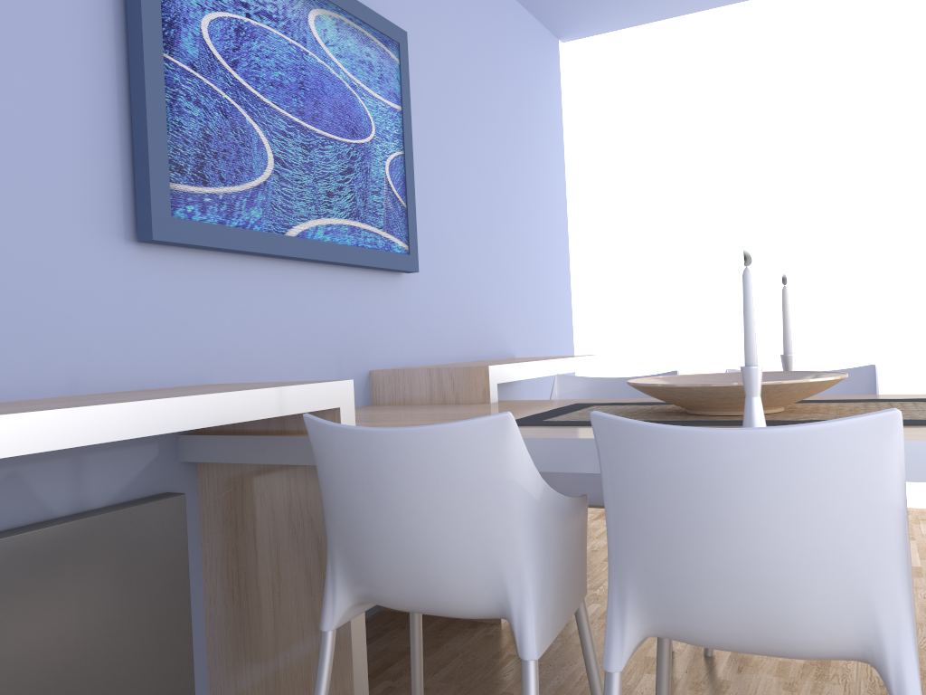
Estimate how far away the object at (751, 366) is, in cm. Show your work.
Edge pixels: (747, 252), (754, 427)
Real span ≈ 33.3 cm
Span in the image = √((754 − 747)² + (427 − 252)²) = 175 px
Focal length ≈ 800 px
Depth = focal length × real span ÷ span in the image = 800 × 33.3 ÷ 175 = 152.2 cm
